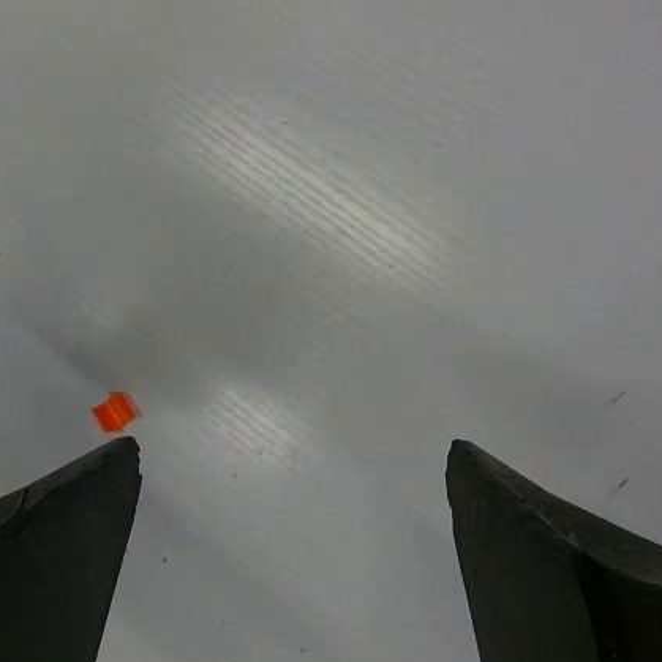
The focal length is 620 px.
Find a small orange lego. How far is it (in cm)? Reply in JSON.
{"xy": [119, 409], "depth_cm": 32.6}
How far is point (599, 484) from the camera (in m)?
0.256
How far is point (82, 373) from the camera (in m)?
0.337
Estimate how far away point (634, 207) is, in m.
0.250
